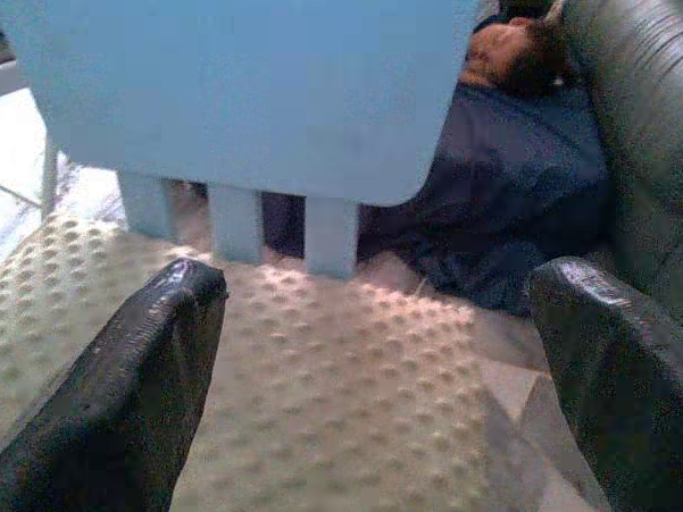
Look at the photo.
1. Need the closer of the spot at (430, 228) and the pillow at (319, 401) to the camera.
The pillow at (319, 401)
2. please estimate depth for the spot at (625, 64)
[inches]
About 31.3 inches
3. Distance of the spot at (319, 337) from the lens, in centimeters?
About 32.5 centimeters
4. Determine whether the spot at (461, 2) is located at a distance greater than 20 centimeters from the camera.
Yep
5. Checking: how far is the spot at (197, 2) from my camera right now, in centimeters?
About 30.5 centimeters
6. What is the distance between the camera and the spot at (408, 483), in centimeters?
About 25.9 centimeters
